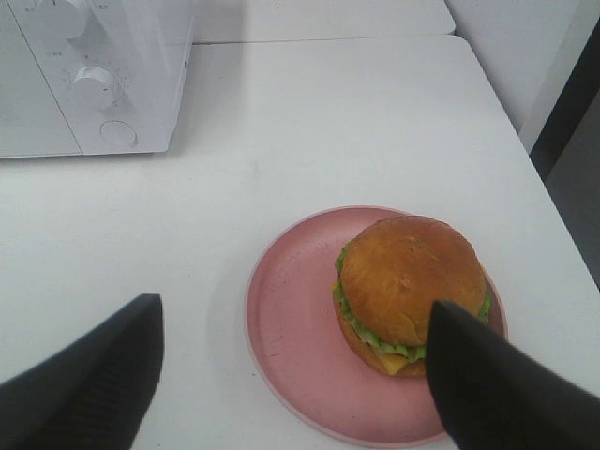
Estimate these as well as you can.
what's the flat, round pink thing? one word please plate
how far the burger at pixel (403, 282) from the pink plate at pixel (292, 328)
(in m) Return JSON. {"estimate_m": 0.124}
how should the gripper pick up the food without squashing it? gently, from both sides
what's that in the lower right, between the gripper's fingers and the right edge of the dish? a burger with lettuce
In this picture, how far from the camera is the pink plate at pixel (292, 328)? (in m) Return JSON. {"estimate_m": 0.396}
